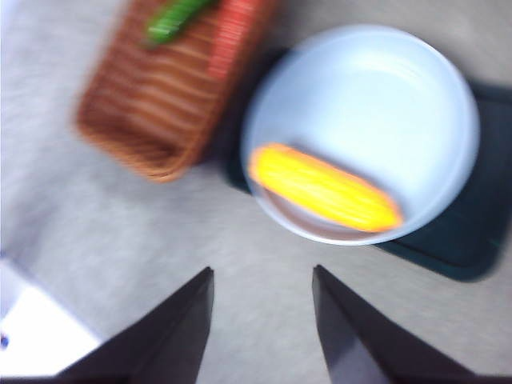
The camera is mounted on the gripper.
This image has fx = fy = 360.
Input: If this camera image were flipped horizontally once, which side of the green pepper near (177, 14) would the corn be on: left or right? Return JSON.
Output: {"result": "left"}
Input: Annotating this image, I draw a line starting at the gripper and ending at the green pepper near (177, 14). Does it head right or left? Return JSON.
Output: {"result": "left"}
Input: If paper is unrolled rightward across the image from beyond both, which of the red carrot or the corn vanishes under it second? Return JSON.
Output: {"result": "the corn"}
